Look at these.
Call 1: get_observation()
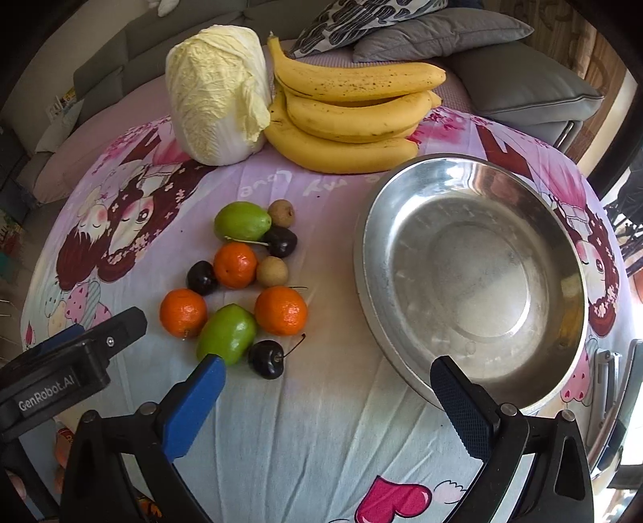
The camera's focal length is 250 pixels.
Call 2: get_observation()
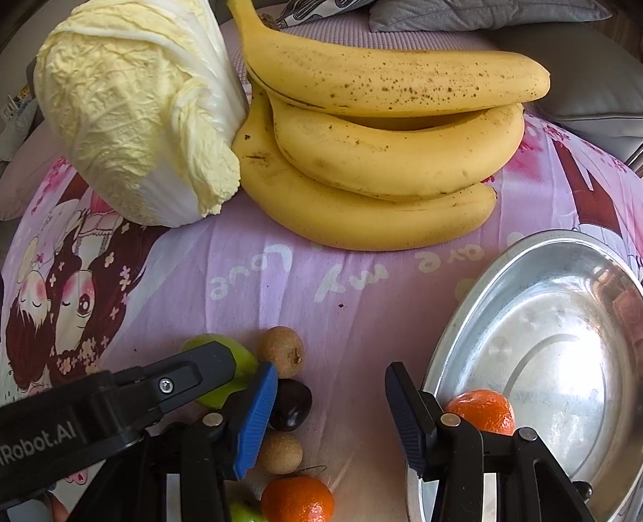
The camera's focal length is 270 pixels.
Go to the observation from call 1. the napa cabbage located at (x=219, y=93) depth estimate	15.2 cm
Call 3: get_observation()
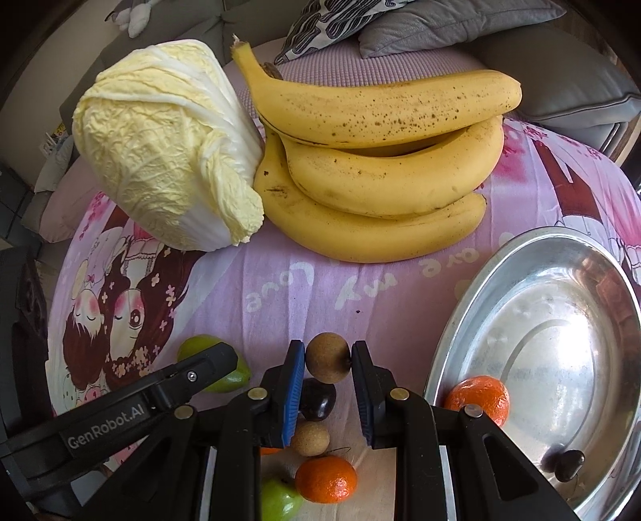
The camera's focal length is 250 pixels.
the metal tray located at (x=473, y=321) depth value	12.8 cm
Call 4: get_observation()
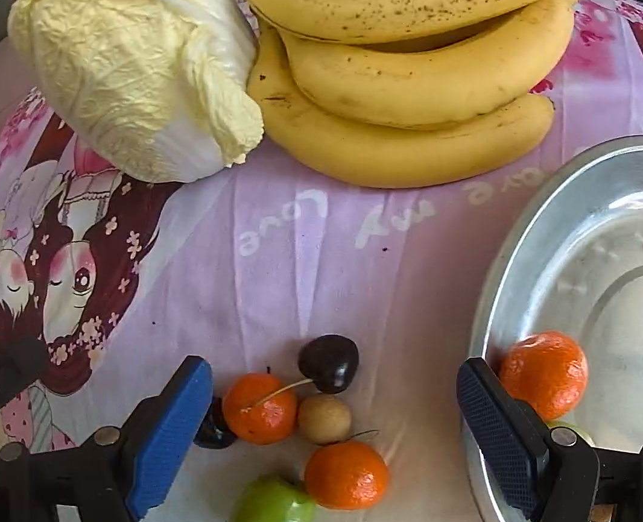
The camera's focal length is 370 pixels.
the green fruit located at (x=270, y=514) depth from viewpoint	14.2 cm
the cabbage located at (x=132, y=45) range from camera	10.8 cm
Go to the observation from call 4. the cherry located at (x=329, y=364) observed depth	16.7 cm
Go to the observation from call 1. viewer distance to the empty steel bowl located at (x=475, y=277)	18.8 cm
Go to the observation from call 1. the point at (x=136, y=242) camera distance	23.0 cm
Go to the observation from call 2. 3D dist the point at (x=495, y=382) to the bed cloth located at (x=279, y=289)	14.1 cm
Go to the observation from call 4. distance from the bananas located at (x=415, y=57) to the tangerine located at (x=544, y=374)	14.9 cm
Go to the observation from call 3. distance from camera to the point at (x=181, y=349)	15.3 cm
